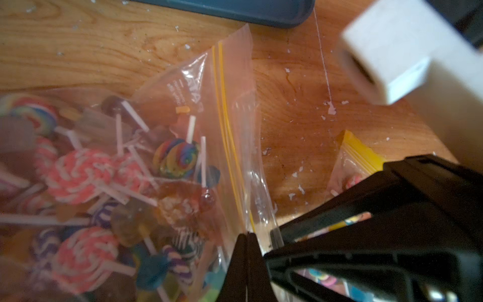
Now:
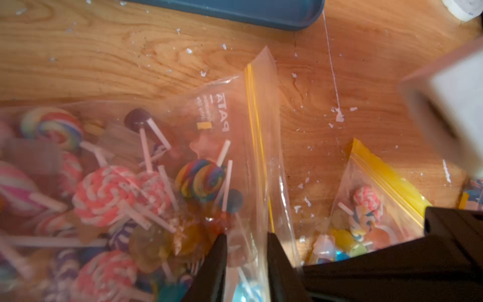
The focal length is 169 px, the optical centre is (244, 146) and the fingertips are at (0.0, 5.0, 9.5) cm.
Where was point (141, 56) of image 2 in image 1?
[141, 51]
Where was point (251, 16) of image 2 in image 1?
[244, 14]
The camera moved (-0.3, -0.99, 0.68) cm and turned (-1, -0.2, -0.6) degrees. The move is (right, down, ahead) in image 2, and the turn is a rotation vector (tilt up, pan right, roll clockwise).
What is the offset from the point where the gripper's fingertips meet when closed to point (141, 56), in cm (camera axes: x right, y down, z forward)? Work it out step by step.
Match in image 1: (141, 51)
Lens distortion: small, but non-square pixels can throw off triangulation
Depth: about 11.3 cm
Right of the camera: about -6.9 cm
Down from the camera: about -5.6 cm
From the fingertips = (right, down, depth) - fingertips = (-6.9, -5.6, 11.3) - (0.0, 5.0, 9.5) = (-6.9, -10.6, 1.8) cm
Between the fingers? no
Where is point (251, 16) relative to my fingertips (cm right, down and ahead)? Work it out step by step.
Match in image 1: (244, 14)
Lens distortion: small
With the camera's turn undone = (244, 14) rotated by (1, 0.2, 0.6) degrees = (246, 9)
Parallax in y = 9 - 16 = -7 px, too small to triangulate
Depth: about 13.4 cm
Right of the camera: about 0.5 cm
Down from the camera: about -9.6 cm
From the fingertips = (right, down, depth) - fingertips = (0.5, -9.6, 13.4) - (0.0, 5.0, 9.5) = (0.5, -14.6, 3.9) cm
Between the fingers? no
